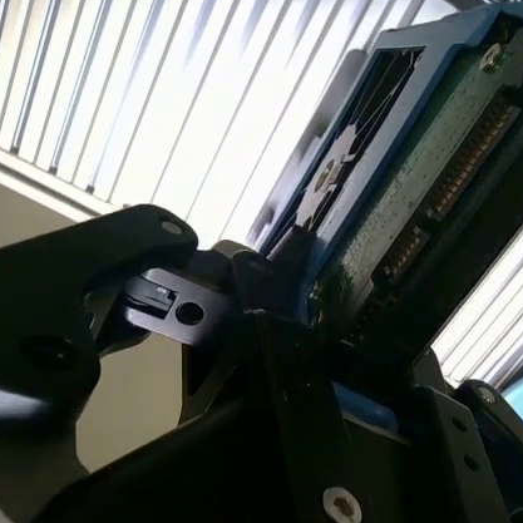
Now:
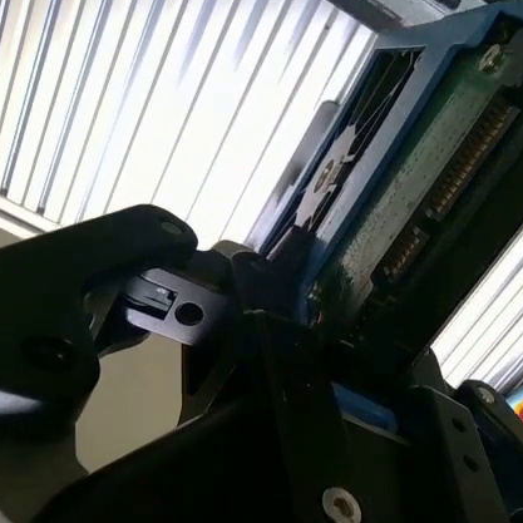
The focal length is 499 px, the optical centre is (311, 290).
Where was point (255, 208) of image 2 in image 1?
[276, 166]
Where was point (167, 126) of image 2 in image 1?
[186, 77]
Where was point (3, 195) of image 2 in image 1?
[14, 153]
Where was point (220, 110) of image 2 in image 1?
[242, 61]
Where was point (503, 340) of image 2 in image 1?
out of view
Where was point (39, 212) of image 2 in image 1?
[52, 171]
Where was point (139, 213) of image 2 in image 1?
on the gripper
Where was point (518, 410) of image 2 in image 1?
out of view
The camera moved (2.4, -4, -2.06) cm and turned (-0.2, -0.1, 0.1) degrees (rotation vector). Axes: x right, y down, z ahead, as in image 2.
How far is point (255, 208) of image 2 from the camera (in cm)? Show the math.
Same point in image 1: (276, 166)
Lens distortion: small
With the camera's turn undone = (276, 166) rotated by (0.2, 0.1, -0.1) degrees = (277, 164)
Shift in y = 164 - 208 = -44 px
Pixels from centre = 164 - 290 = -126 px
Depth = (focal length * move down - pixels from centre * move ahead) / shift = (499 * (-4) - (-126) * (-2.06)) / (-44) = (-1996 - 259.56) / (-44) = -2255.56 / (-44) = 51.3 cm
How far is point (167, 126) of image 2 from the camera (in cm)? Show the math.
Same point in image 1: (186, 77)
Lens distortion: small
With the camera's turn undone = (186, 77) rotated by (0.2, 0.1, -0.1) degrees = (186, 75)
Shift in y = 75 - 126 = -51 px
Pixels from centre = 75 - 290 = -215 px
Depth = (focal length * move down - pixels from centre * move ahead) / shift = (499 * (-4) - (-215) * (-2.06)) / (-51) = (-1996 - 442.9) / (-51) = -2438.9 / (-51) = 47.8 cm
